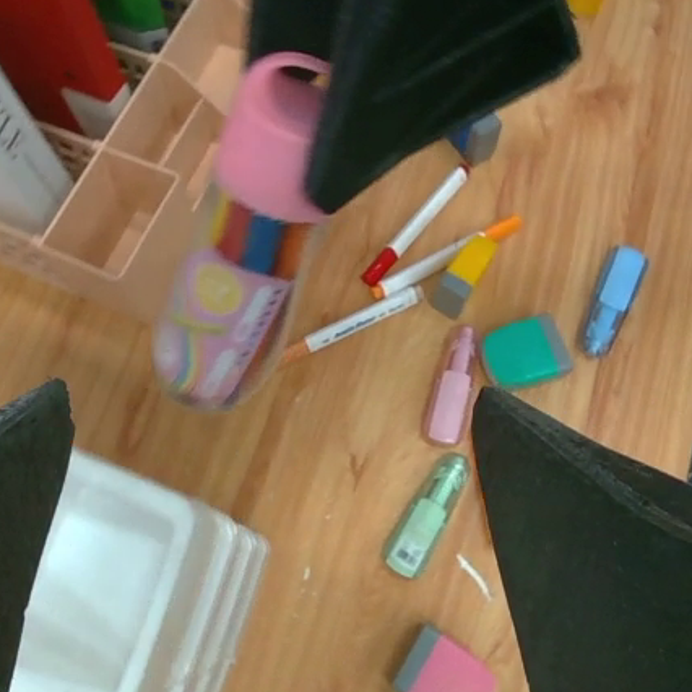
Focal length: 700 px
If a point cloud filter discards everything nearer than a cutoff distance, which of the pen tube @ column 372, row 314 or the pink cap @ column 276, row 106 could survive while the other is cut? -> the pen tube
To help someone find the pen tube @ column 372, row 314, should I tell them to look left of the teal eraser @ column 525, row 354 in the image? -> yes
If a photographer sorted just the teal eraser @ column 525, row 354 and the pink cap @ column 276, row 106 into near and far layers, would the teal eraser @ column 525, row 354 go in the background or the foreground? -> the background
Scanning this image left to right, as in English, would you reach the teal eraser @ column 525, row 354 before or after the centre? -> after
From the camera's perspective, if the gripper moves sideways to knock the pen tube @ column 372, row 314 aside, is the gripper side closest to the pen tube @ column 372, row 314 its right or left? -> right
